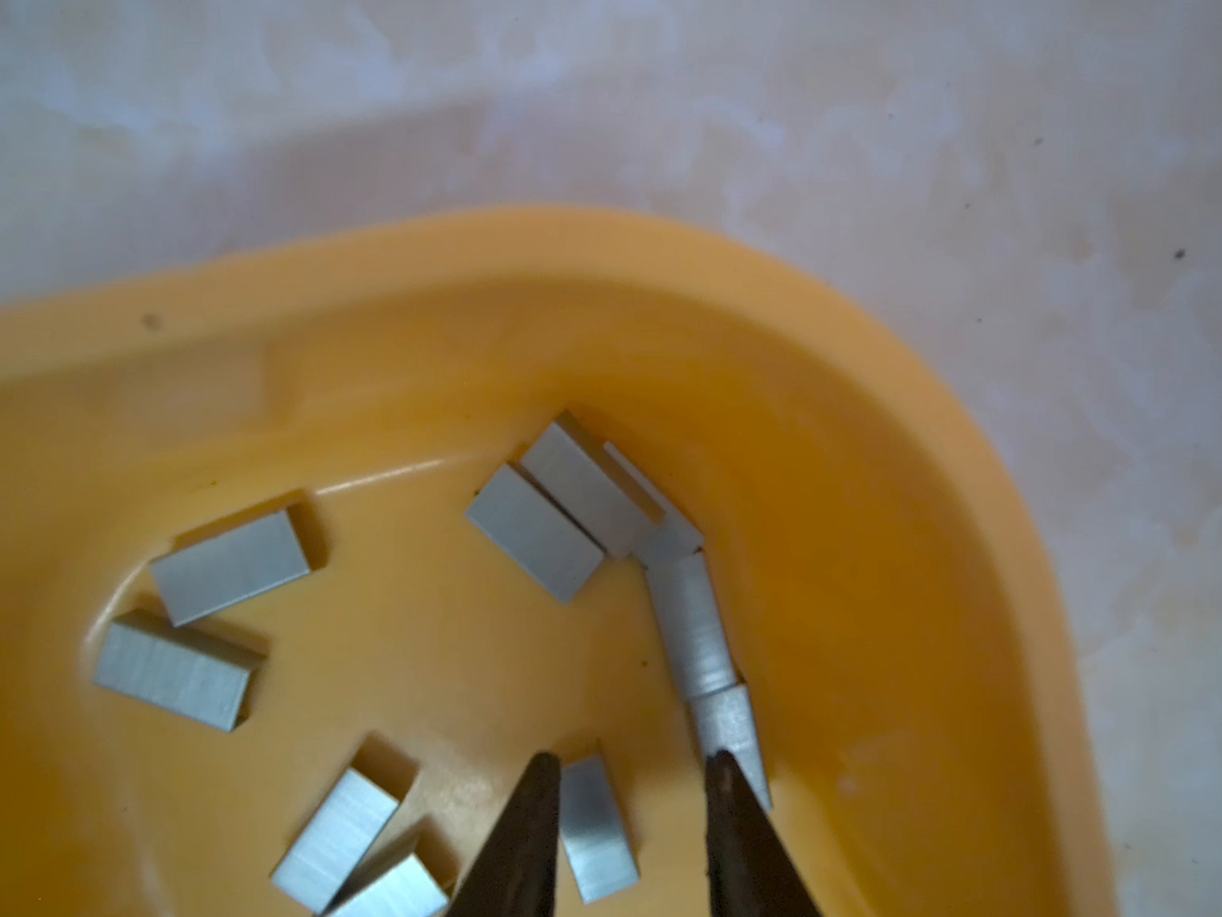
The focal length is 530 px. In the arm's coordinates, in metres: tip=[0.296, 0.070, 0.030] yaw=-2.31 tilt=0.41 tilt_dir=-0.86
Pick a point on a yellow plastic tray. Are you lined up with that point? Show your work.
Yellow plastic tray: at (28, 838)
Where the gripper would land: (620, 727)
Gap right in the picture ≈ -0.103 m
Gap up in the picture ≈ -0.007 m
Picture right, in the arm's axes = (cos(yaw), sin(yaw)) = (cos(-2.31), sin(-2.31)) = (-0.674, -0.739)
Picture up, in the arm's axes = (-sin(yaw), cos(yaw)) = (0.739, -0.674)
Move = gap right · picture right + gap up · picture up = -0.103 · (-0.674, -0.739) + (-0.007) · (0.739, -0.674) = (0.064, 0.081) m
Goal = tip + move = (0.296, 0.070) + (0.064, 0.081) = (0.360, 0.151) m
Distance to move = √(0.064² + 0.081²) = 0.103 m
Lined up (within 0.02 m)? 0.103 ≥ 0.02, so no
